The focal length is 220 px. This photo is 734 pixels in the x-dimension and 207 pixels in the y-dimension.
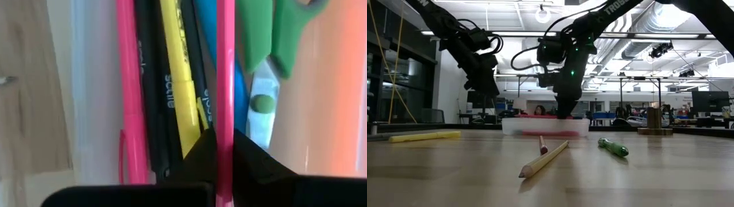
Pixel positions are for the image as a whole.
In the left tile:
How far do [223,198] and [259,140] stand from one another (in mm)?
41

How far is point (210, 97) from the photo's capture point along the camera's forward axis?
4.79 inches

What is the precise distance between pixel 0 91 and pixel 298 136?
0.580ft

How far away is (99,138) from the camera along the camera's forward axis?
13.2 cm

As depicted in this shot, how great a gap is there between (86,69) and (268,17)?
104 millimetres

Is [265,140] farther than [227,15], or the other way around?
[265,140]

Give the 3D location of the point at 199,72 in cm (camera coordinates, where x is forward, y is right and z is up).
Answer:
(11.6, 0.9, 1.7)

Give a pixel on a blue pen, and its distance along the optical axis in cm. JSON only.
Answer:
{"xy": [209, 39], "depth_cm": 11.3}

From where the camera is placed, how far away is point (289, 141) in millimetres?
129

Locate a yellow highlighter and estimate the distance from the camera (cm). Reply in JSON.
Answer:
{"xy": [176, 73], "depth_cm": 11.2}

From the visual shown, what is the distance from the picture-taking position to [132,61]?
120mm

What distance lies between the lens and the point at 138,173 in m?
0.123

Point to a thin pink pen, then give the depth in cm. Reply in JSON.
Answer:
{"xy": [226, 80], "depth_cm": 8.3}

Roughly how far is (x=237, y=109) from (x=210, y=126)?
18 millimetres

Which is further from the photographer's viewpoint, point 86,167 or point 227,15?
point 86,167

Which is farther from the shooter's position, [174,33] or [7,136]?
[7,136]

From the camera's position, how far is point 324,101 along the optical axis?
0.125 m

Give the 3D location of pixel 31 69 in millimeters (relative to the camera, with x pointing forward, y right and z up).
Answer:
(128, -86, 20)

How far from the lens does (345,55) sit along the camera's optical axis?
0.123 m

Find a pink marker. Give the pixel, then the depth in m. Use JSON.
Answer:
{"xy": [130, 80], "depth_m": 0.120}

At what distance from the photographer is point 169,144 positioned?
0.123 m
